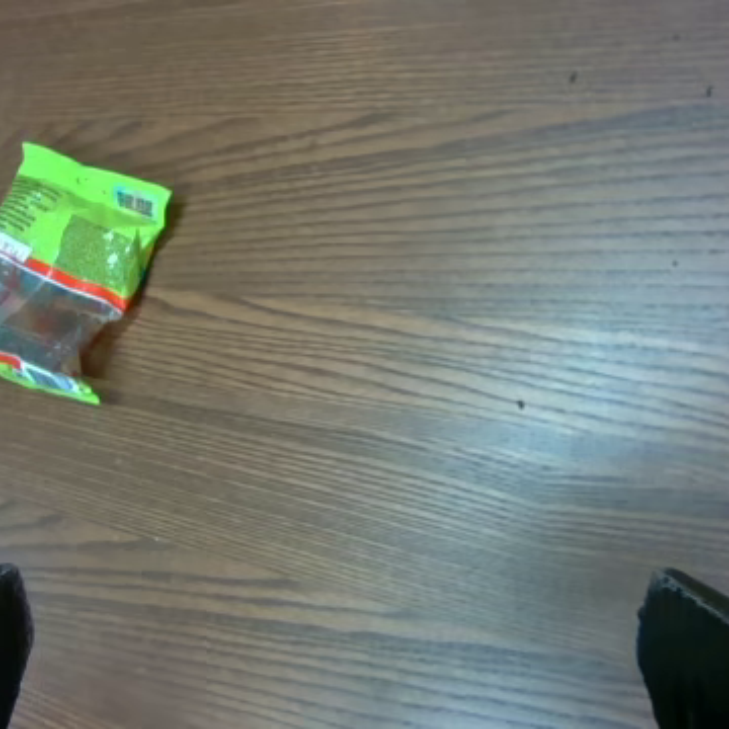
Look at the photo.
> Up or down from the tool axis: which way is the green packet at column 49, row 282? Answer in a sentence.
Move down.
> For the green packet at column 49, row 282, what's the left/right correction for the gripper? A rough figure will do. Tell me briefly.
19 cm left or so.
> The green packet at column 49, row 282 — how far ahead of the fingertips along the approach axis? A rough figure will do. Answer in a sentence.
The green packet at column 49, row 282 is 35 cm ahead.
